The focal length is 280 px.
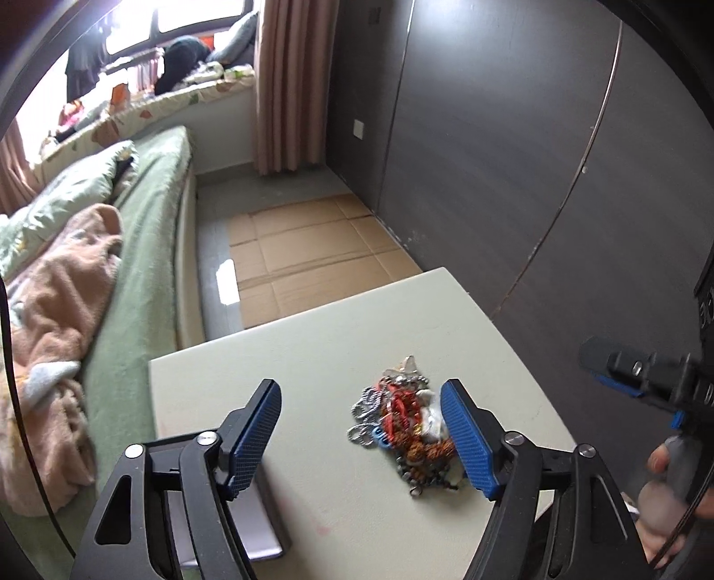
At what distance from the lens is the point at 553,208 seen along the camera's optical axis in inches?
19.30

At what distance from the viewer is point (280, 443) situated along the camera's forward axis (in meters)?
0.241

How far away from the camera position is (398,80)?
0.764 m

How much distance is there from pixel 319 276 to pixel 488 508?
2.973ft

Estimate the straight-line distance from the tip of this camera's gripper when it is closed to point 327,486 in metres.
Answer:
0.161

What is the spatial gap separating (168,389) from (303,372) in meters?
0.164

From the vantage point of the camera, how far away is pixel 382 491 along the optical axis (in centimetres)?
22.1

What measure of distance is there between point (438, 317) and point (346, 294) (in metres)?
0.627

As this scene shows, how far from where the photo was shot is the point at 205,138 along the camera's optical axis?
45.22 inches

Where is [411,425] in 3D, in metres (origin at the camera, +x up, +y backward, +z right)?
(-0.105, -0.234, 0.048)

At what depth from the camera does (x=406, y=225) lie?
1073 millimetres

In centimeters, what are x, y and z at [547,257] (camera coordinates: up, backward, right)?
(13.0, -54.9, 46.1)

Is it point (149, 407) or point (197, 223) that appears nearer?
point (149, 407)

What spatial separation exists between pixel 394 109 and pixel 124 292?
1062 millimetres

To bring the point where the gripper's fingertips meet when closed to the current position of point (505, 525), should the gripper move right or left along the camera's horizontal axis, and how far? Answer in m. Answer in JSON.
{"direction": "right", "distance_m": 0.033}

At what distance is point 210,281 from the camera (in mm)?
938

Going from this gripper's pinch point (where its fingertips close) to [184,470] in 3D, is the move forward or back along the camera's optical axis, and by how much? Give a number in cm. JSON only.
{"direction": "back", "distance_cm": 7.4}

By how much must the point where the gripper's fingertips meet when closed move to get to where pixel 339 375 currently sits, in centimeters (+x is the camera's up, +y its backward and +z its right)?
(-3.6, -16.5, -2.1)

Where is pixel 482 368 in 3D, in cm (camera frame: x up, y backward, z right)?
(-7.2, -31.2, 15.3)

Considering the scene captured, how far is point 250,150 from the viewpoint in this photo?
136.1cm

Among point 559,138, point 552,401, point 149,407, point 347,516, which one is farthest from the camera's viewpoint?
point 552,401

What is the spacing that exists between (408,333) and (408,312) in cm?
3.2

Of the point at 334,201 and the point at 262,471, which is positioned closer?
the point at 262,471

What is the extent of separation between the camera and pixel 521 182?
0.545 m

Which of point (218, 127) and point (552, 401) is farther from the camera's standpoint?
point (218, 127)

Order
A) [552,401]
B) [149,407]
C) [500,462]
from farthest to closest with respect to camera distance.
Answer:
[552,401], [149,407], [500,462]

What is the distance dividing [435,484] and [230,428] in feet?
0.751
